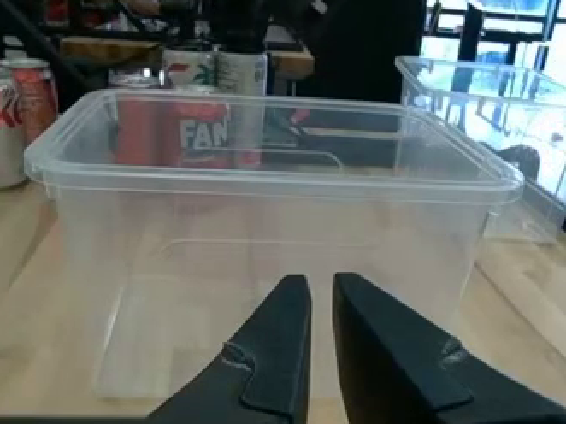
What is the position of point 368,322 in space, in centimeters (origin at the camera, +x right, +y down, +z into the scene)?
(1.3, 1.6, 8.3)

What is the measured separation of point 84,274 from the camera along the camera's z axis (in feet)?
0.891

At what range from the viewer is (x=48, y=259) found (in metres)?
0.477

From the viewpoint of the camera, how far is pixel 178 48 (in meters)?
0.578

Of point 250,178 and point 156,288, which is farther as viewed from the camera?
point 156,288

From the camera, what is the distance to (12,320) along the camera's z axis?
390 mm

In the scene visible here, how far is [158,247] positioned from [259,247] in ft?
0.157

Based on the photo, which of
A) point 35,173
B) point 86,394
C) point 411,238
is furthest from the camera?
point 86,394

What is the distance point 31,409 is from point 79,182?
0.155 m

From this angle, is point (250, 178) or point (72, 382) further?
point (72, 382)

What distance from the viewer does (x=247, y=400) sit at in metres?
0.061

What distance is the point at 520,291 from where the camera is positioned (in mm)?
490

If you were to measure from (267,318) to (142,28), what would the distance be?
1.484m

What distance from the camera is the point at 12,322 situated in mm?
388

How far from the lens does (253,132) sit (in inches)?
16.15

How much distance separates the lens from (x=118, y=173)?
23.7 cm

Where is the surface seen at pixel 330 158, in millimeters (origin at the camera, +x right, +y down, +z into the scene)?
(35, -40, 417)

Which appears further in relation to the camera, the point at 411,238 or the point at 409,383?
the point at 411,238

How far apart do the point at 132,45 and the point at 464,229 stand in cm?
123.8

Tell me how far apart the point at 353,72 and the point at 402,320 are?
1.487 meters

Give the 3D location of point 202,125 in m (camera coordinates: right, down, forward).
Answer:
(-0.059, -0.063, 0.408)

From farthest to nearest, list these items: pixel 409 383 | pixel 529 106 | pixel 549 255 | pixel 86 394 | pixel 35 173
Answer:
1. pixel 549 255
2. pixel 529 106
3. pixel 86 394
4. pixel 35 173
5. pixel 409 383

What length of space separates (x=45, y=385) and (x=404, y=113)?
29.6 centimetres
